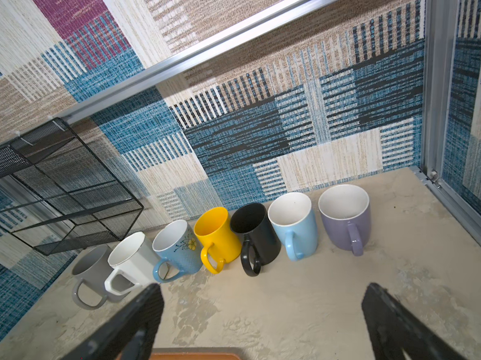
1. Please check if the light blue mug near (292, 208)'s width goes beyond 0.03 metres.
Yes.
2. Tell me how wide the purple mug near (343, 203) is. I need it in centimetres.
Approx. 7.9 centimetres.
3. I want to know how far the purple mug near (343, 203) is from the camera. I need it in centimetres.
Approx. 41.6 centimetres.
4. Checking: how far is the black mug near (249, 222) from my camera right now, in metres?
Approx. 0.456 metres.
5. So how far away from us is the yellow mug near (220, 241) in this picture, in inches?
Approx. 16.8 inches.
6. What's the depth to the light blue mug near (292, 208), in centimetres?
Approx. 41.9 centimetres.
